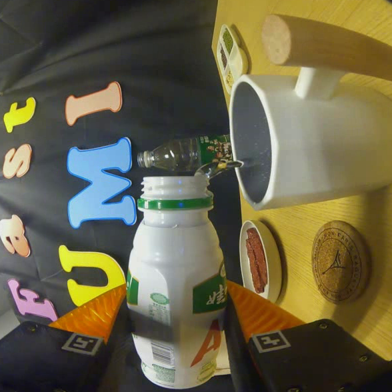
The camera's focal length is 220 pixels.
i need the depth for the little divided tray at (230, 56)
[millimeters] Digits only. 388
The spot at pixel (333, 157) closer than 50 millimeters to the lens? No
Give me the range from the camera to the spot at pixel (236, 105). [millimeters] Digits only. 127
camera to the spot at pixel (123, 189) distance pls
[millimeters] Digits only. 735
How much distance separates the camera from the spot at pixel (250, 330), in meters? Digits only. 0.079
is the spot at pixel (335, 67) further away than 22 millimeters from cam Yes
